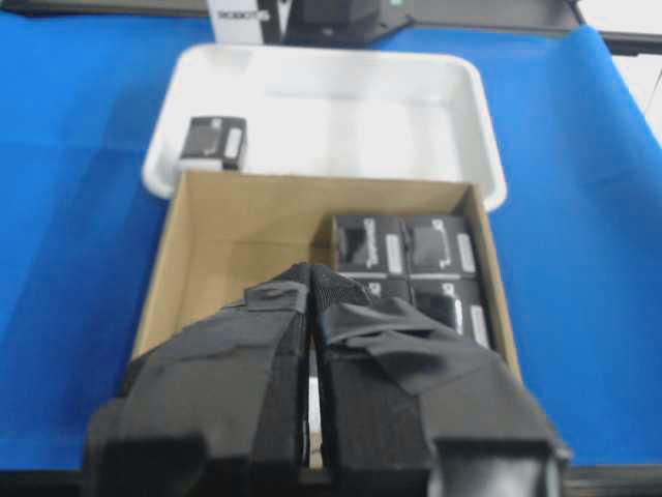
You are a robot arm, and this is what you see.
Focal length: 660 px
1. What is the distance between the camera and the tray at (341,113)?
A. 179.6 centimeters
B. 126.5 centimeters
C. 89.2 centimeters
D. 62.8 centimeters
D. 62.8 centimeters
2. Determine whether pixel (602,377) is positioned farther from the camera than pixel (68,69).
A. Yes
B. No
B. No
3. Can you tell how far pixel (599,163) is from the camera?
A. 209.3 centimeters
B. 30.9 centimeters
C. 58.4 centimeters
D. 110.6 centimeters
C. 58.4 centimeters
4. From this vantage point, how far off is pixel (46,354)?
A. 21.8 centimeters
B. 5.8 centimeters
C. 42.4 centimeters
D. 11.2 centimeters
C. 42.4 centimeters
5. At what distance from the camera does pixel (375,120) appear?
A. 62.2 centimeters
B. 42.0 centimeters
A. 62.2 centimeters
6. Pixel (64,380) or pixel (332,21): which one is farther away from the camera?
A. pixel (64,380)
B. pixel (332,21)
B. pixel (332,21)
7. Distance, the tray at (341,113) to pixel (375,120)?
A. 6.4 centimeters
B. 3.4 centimeters
B. 3.4 centimeters
